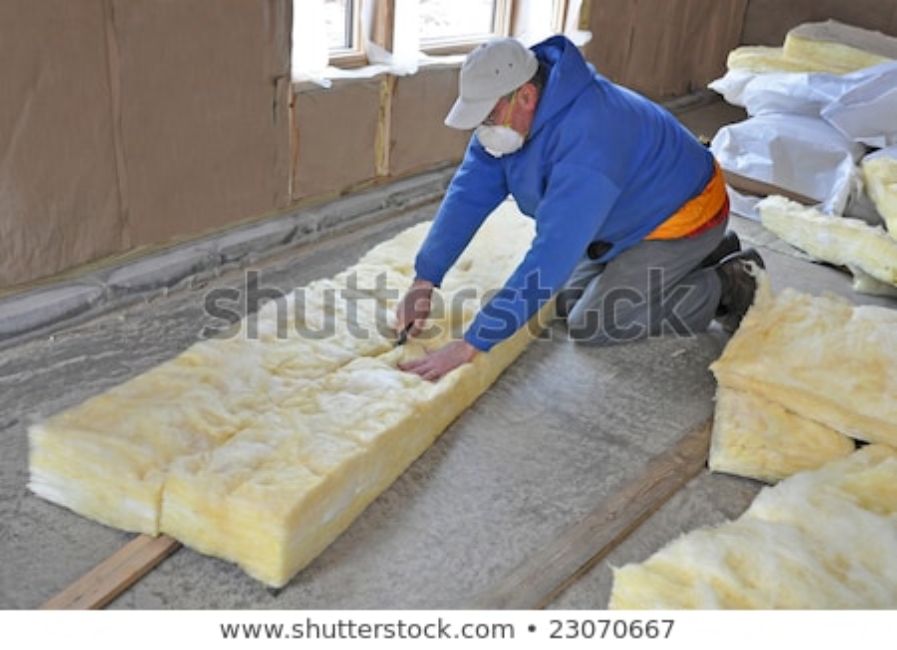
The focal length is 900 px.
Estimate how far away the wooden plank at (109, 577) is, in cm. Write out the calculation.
Endpoints: (39, 608), (179, 544)
Actual span ~ 32.4 cm
Span in the image = sqrt((179 - 39)**2 + (608 - 544)**2) = 154 px
Distance = focal length * actual span / span in the image = 900 * 32.4 / 154 = 189.4 cm
